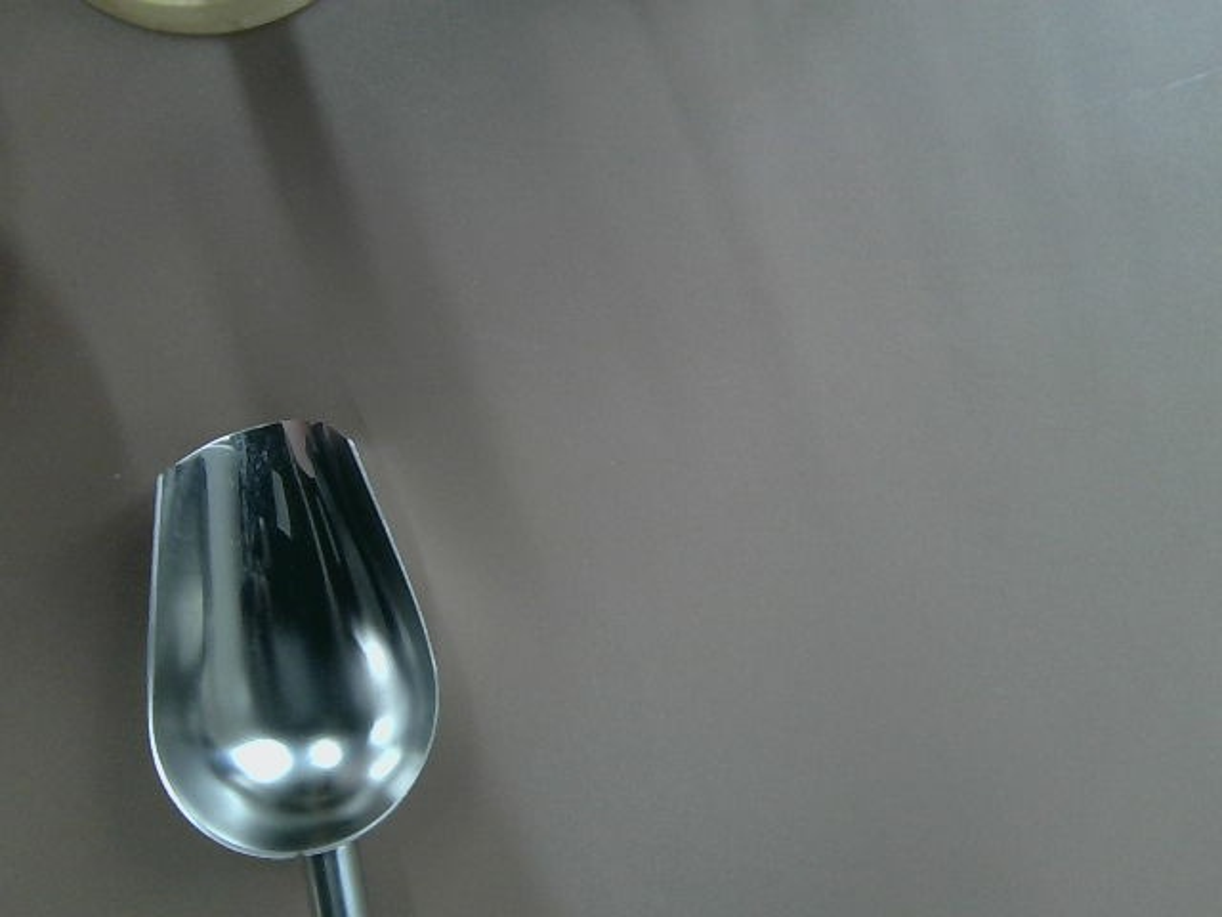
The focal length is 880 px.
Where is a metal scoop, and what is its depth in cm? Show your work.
Position in the image: (289, 652)
Endpoints: (293, 421), (293, 856)
Span in pixels = 856 − 421 = 435 px
Physical span ≈ 14.9 cm
Depth = focal length × physical span ÷ span in pixels = 880 × 14.9 ÷ 435 = 30.1 cm
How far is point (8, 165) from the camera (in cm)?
32.4
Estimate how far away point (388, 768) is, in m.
0.30
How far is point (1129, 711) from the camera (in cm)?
35.7
